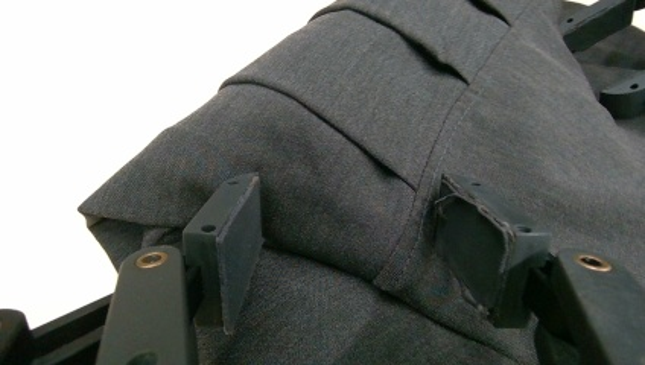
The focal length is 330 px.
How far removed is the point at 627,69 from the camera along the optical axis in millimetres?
206

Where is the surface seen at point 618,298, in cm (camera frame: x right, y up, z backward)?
(4.9, -1.9, -5.5)

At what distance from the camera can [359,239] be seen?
0.338 feet

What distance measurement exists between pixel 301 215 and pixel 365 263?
0.03 meters

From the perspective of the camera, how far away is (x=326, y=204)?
104mm

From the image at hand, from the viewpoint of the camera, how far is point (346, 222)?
10.3 cm

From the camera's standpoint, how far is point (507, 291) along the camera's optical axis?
0.241 ft

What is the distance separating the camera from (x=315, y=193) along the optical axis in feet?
0.34

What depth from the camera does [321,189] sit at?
0.10 meters

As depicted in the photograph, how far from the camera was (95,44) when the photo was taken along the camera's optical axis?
0.534 ft

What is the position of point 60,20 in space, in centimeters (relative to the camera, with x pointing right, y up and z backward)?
(-13.1, 8.1, -16.4)
